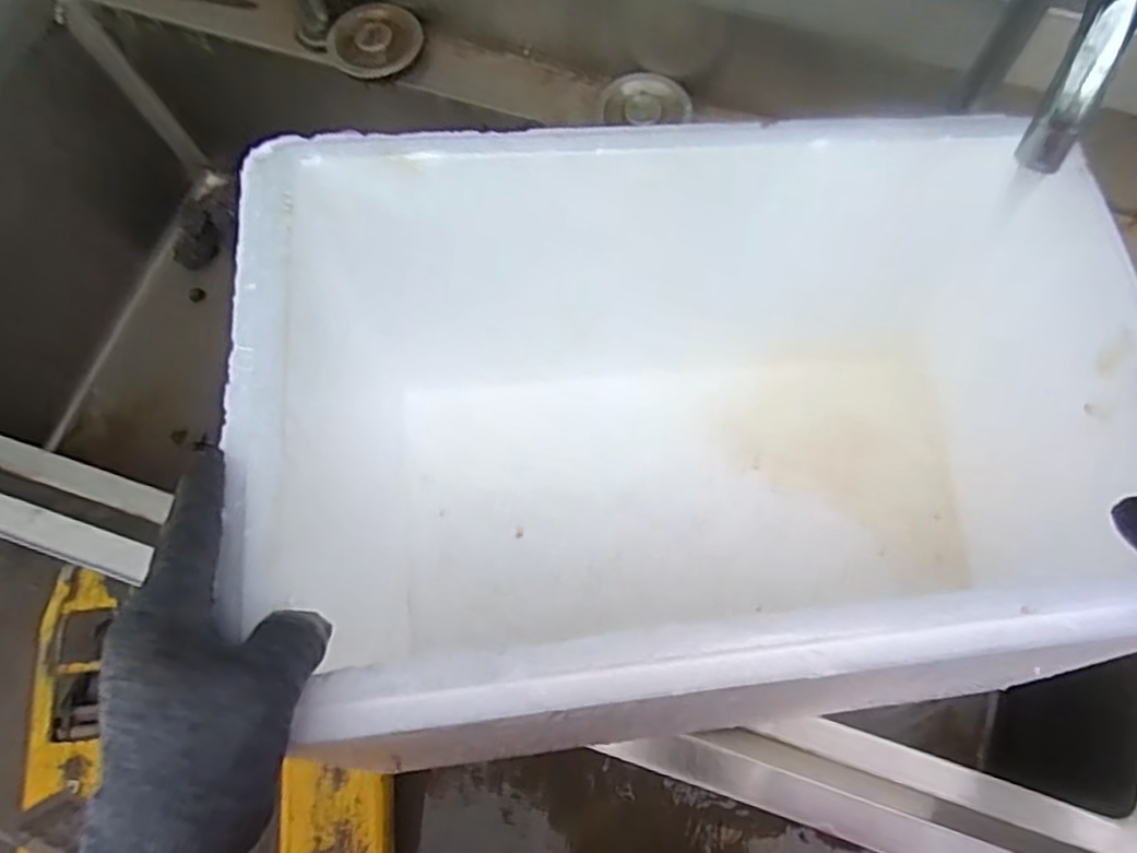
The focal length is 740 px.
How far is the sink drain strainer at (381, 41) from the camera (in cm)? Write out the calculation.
Endpoints: (325, 41), (425, 41)
Physical size ≈ 9.1 cm
Apparent size = 425 - 325 = 100 px
Depth = focal length · physical size / apparent size = 740 · 9.1 / 100 = 67.3 cm
